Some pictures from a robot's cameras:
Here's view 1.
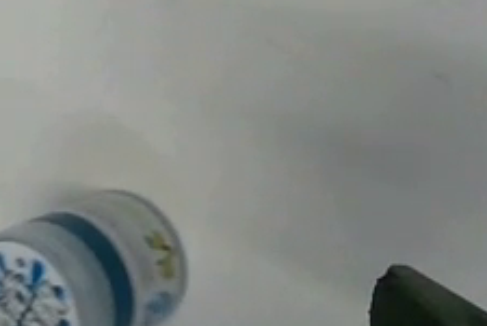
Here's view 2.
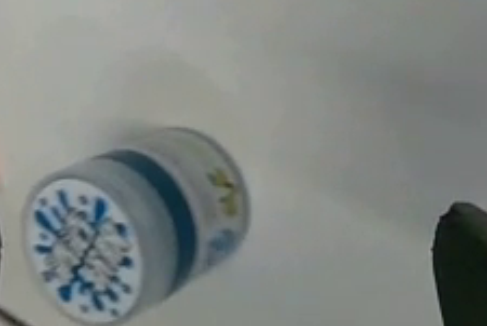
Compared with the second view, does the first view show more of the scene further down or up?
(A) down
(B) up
(B)

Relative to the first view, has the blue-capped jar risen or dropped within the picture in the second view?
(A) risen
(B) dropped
(A)

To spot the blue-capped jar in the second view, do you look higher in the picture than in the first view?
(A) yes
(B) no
(A)

